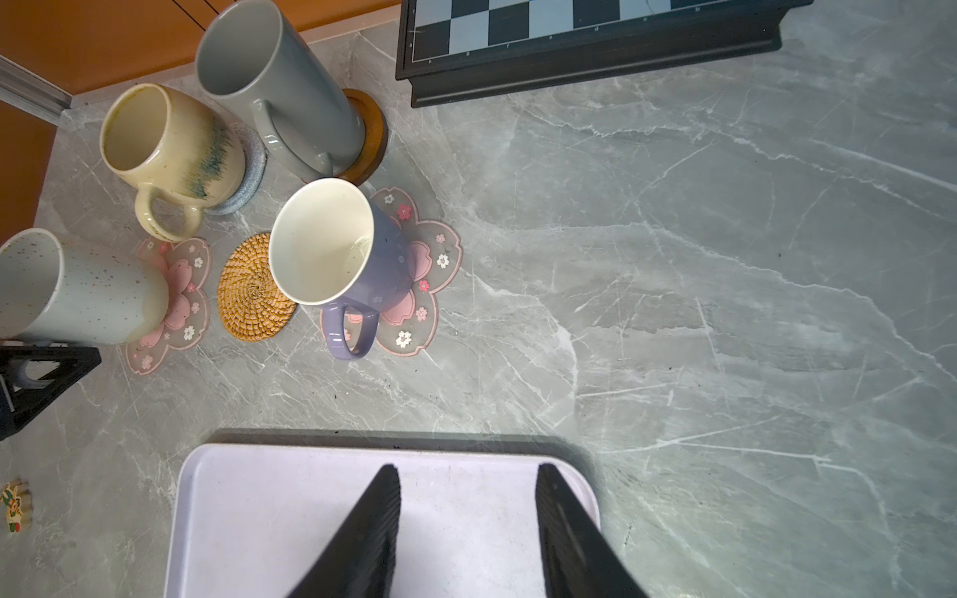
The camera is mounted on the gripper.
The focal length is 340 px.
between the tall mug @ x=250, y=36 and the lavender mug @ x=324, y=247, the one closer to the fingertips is the lavender mug.
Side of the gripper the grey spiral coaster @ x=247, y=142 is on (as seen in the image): left
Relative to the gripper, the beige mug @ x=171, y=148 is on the left.
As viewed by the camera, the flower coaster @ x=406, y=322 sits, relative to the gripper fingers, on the left.
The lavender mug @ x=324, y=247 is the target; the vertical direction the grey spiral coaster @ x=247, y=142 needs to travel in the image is down.
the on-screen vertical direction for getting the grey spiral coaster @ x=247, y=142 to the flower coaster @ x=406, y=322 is down
